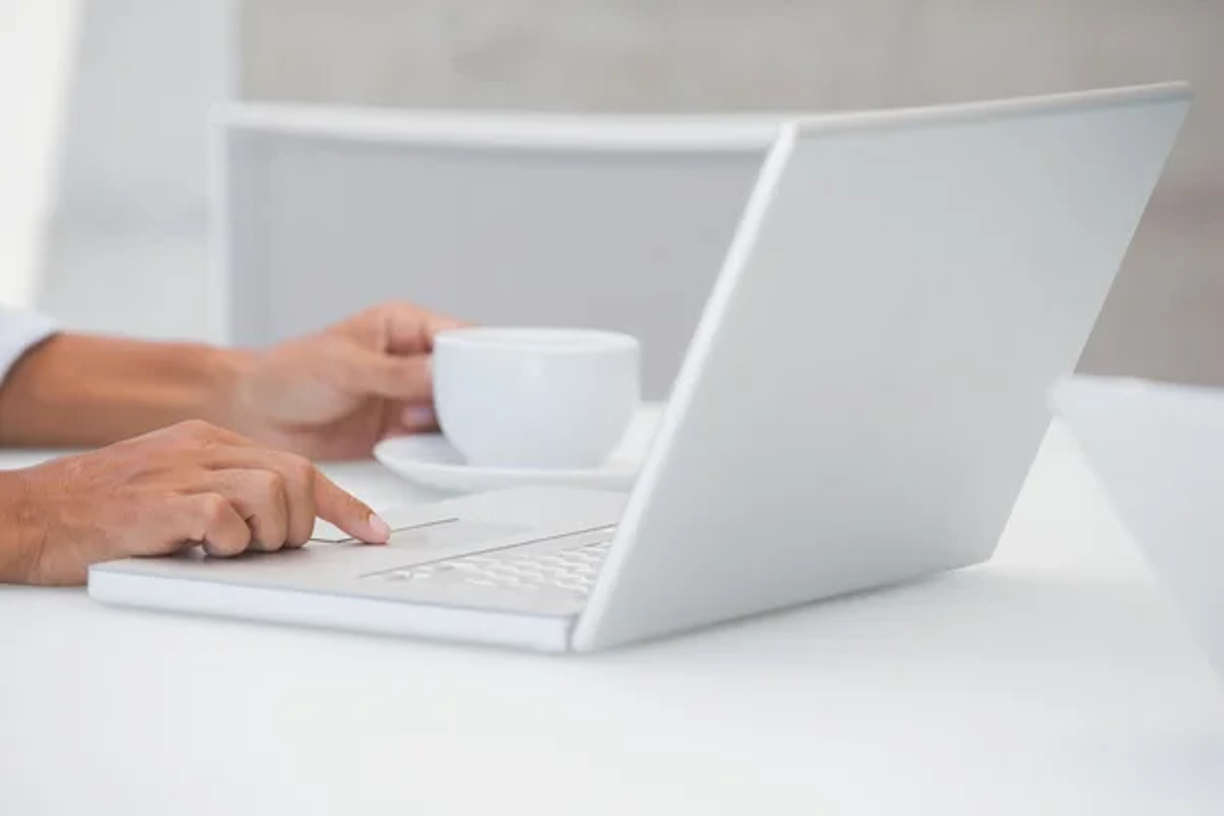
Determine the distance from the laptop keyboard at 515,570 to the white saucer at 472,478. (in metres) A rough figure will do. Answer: 0.3 metres
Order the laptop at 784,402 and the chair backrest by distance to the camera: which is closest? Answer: the laptop
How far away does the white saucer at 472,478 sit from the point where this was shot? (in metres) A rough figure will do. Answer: 1.6 metres
